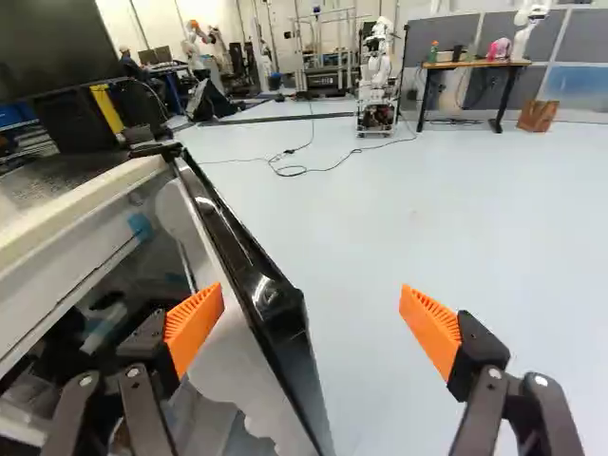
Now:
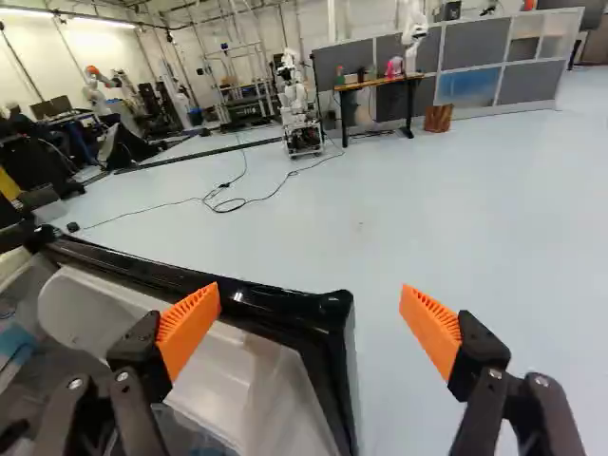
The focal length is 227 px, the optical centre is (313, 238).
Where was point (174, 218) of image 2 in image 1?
[241, 174]
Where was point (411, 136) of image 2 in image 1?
[500, 131]
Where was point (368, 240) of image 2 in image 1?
[418, 230]
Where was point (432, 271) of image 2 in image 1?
[480, 274]
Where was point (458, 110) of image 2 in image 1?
[564, 111]
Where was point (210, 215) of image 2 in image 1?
[272, 176]
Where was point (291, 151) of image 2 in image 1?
[359, 128]
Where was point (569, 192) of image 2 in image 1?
out of view
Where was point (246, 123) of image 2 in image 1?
[321, 94]
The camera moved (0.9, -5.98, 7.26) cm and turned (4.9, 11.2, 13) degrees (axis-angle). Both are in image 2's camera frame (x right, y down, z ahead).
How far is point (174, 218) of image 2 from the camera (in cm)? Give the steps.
In image 1: (241, 174)
Lens distortion: small
With the camera's turn undone = (241, 174) rotated by (-4.9, -11.2, -13) degrees = (179, 214)
Disparity in x = 179 - 174 = 5 px, too small to triangulate
Depth by eye ~ 219.5 cm
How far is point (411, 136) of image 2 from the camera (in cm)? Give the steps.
In image 1: (500, 131)
Lens distortion: small
With the camera's turn undone = (500, 131) rotated by (-4.9, -11.2, -13) degrees = (409, 136)
Disparity in x = 409 - 411 = -2 px, too small to triangulate
Depth by eye ~ 307.7 cm
